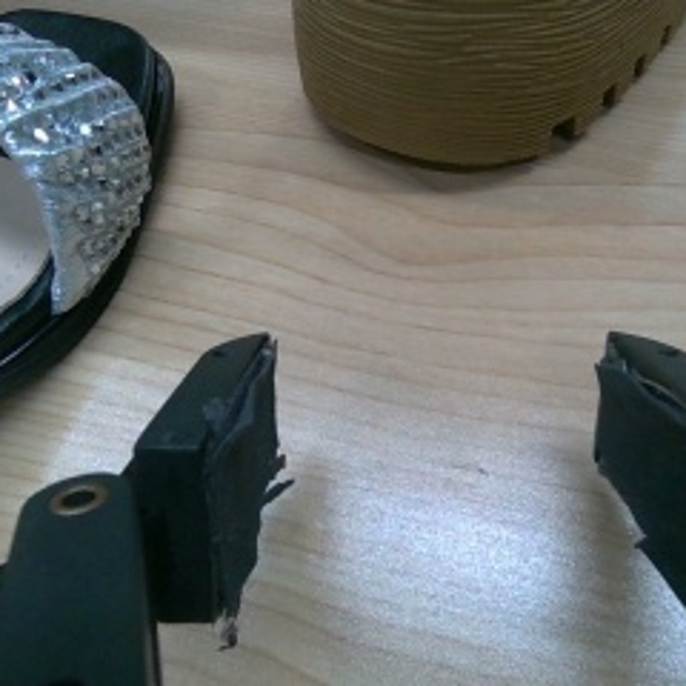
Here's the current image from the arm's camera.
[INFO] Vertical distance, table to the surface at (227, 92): 0.000m
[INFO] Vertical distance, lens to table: 0.109m
